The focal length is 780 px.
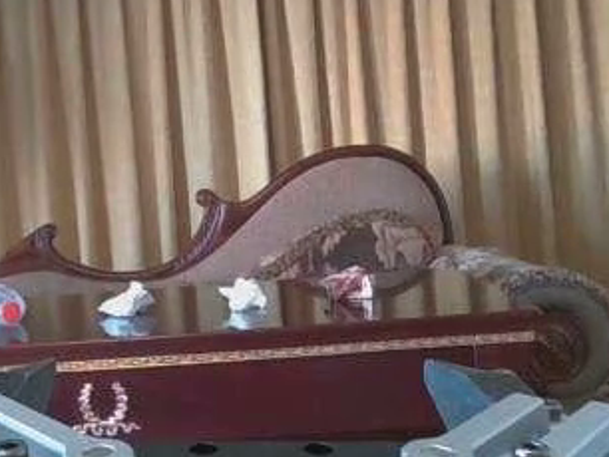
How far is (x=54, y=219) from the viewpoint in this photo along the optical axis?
3142 millimetres

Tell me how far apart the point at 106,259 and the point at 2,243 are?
1.457 ft

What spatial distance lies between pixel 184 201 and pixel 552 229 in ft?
4.893

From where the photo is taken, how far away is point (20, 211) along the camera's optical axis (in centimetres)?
313.6

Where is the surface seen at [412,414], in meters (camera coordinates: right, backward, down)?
(0.142, -1.083, 0.249)

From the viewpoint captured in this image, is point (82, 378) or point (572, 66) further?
point (572, 66)

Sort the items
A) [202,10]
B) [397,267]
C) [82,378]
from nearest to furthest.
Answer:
[82,378] < [397,267] < [202,10]

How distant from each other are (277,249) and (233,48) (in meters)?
0.995

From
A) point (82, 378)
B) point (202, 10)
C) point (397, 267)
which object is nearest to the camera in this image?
point (82, 378)

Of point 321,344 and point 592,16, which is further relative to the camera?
point 592,16

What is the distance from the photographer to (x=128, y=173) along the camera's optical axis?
3.151m

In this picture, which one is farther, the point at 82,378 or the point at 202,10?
the point at 202,10

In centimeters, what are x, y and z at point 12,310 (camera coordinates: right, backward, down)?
(-43.6, -113.1, 12.5)

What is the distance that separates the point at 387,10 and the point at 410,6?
3.87 inches

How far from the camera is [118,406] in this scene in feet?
3.487

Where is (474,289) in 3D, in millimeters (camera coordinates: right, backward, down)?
(262, -1265, 93)

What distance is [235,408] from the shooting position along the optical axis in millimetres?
1069

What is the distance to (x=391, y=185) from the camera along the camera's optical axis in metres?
2.649

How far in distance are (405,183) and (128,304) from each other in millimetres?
1610

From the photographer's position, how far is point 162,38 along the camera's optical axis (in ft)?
10.266

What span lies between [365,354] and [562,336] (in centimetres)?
93.8

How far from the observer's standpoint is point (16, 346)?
1.043 m

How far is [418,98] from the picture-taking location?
3262mm
